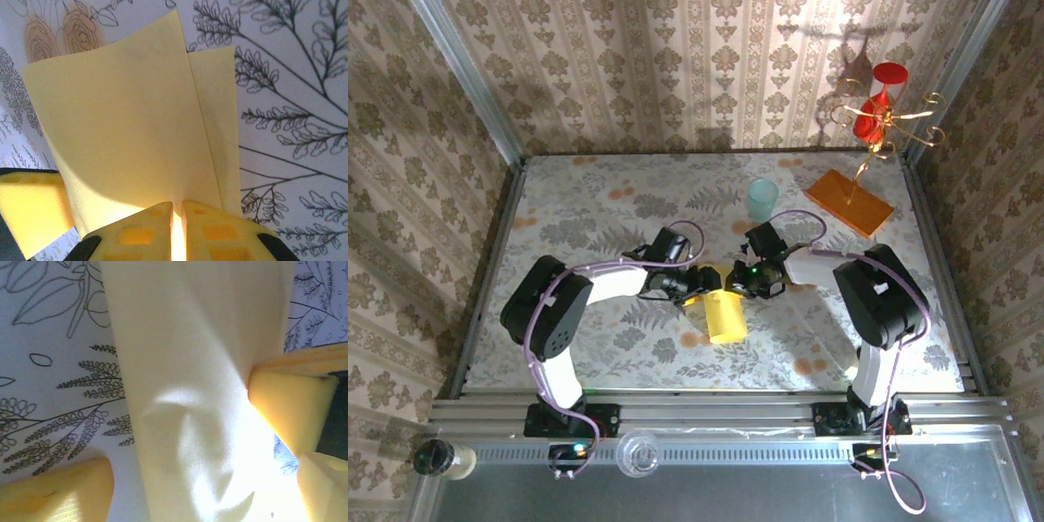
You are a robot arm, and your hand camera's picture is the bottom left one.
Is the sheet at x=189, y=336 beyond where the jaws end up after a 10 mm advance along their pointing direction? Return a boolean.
true
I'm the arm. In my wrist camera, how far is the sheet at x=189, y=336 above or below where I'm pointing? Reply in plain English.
The vertical component of the sheet at x=189, y=336's offset from the gripper axis, in the wrist image, is 38 mm up.
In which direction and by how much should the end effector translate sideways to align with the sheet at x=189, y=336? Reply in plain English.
The left-right offset of the sheet at x=189, y=336 with respect to the end effector is 5 mm to the left.
